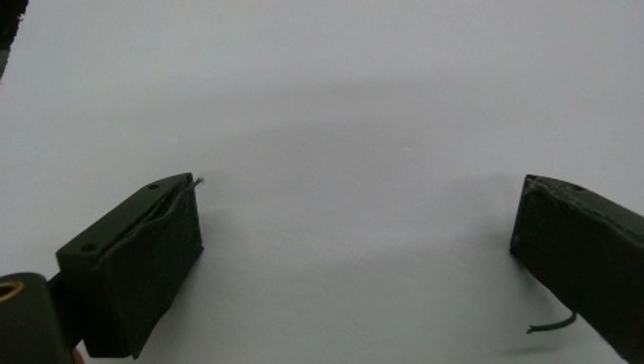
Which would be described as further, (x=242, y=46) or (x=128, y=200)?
(x=242, y=46)

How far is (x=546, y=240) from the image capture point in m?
0.087

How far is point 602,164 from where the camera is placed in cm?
14.1

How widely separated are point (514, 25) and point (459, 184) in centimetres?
10.0

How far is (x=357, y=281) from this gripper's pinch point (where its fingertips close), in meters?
0.032

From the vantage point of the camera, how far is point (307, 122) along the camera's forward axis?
15.0 centimetres

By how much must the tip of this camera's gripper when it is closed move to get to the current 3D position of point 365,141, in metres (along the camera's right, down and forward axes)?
(0.010, -0.025, 0.033)

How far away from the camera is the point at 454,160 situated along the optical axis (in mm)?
143

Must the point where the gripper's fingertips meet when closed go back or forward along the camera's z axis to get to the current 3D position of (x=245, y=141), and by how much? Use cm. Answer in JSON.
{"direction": "forward", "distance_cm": 3.4}

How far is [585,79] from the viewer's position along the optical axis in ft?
0.520

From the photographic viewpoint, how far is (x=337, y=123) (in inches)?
5.90

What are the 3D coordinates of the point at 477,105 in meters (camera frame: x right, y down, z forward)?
(0.072, -0.036, 0.153)

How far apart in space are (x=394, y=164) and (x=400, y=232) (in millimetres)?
30

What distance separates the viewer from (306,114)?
152mm

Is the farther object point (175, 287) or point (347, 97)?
point (347, 97)

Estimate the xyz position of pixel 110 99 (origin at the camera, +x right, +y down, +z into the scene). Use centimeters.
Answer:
(-10.2, -4.0, 15.7)

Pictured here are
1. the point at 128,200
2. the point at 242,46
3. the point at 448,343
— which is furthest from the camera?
the point at 242,46

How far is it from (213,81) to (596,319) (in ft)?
0.540

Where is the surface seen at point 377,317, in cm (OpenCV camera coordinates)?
(2.0, 4.9, 12.0)

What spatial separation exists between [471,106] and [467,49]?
0.035 metres

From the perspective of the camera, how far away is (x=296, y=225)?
5.24 inches

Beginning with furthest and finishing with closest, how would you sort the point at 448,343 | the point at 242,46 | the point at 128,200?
the point at 242,46, the point at 448,343, the point at 128,200

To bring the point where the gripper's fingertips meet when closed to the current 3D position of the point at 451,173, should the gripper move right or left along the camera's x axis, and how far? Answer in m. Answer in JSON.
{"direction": "right", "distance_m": 0.046}

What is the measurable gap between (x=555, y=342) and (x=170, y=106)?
184 millimetres

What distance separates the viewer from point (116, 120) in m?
0.152

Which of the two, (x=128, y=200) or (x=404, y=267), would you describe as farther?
(x=404, y=267)
